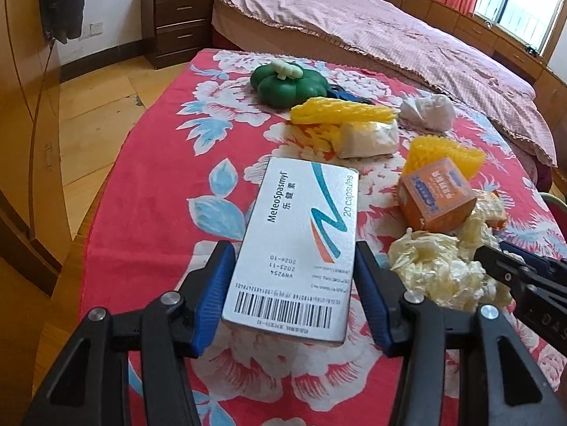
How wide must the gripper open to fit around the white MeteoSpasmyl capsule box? 4.7 cm.
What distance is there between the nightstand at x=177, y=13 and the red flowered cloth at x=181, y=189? 158.5 cm.
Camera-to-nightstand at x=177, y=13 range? 126.0 cm.
